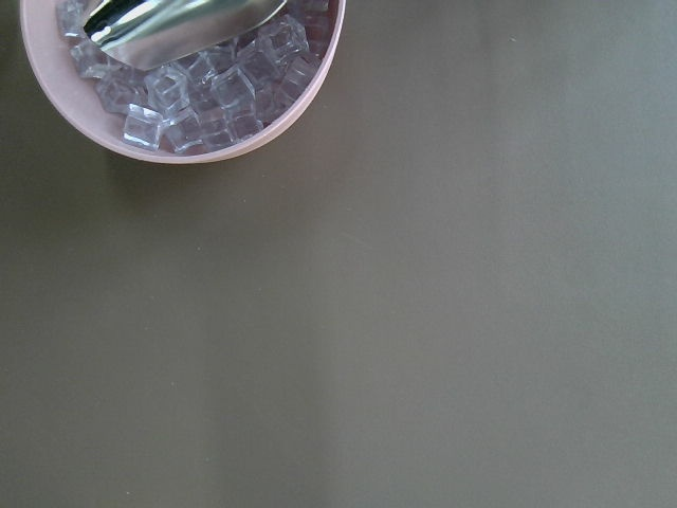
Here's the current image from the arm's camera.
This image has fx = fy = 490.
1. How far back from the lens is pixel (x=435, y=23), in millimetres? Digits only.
383
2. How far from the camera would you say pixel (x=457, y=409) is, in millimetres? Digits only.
379
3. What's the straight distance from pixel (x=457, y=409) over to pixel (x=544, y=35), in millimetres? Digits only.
297
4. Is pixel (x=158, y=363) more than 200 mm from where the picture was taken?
yes
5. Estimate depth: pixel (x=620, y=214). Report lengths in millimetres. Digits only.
372
